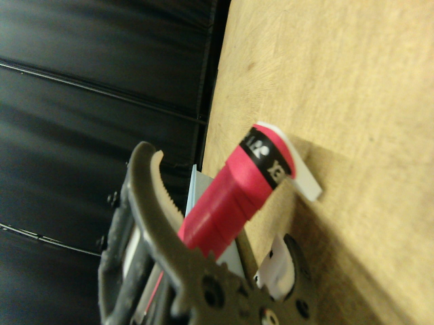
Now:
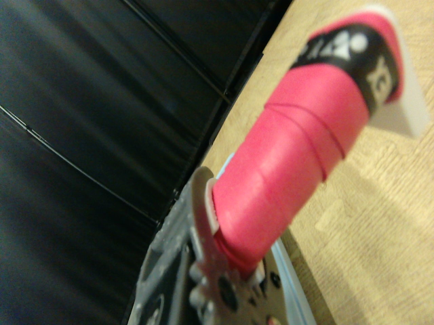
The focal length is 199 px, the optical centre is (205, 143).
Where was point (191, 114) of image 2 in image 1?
[176, 147]
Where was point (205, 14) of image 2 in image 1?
[155, 62]
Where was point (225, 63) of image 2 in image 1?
[188, 93]
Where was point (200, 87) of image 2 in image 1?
[175, 122]
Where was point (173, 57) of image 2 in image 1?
[142, 107]
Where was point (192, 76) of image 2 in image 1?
[164, 115]
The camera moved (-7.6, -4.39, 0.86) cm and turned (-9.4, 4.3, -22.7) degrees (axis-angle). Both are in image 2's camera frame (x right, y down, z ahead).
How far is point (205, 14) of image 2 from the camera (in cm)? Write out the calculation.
Same point in image 1: (155, 62)
Lens distortion: small
Without the rotation = (155, 62) rotated by (9.4, -4.3, 22.7) degrees = (180, 2)
Parallax in x = 180 - 205 = -25 px
Pixels from centre = 180 - 205 = -25 px
Depth = (focal length * move right - pixels from centre * move ahead) / parallax = (199 * (-7.6) - (-25) * 0.86) / (-25) = (-1512.4 - (-21.5)) / (-25) = -1490.9 / (-25) = 59.6 cm
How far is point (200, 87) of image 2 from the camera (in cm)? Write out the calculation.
Same point in image 1: (175, 122)
Lens distortion: small
Without the rotation = (175, 122) rotated by (9.4, -4.3, 22.7) degrees = (176, 75)
Parallax in x = 176 - 200 = -24 px
Pixels from centre = 176 - 205 = -29 px
Depth = (focal length * move right - pixels from centre * move ahead) / parallax = (199 * (-7.6) - (-29) * 0.86) / (-24) = (-1512.4 - (-24.94)) / (-24) = -1487.46 / (-24) = 62.0 cm
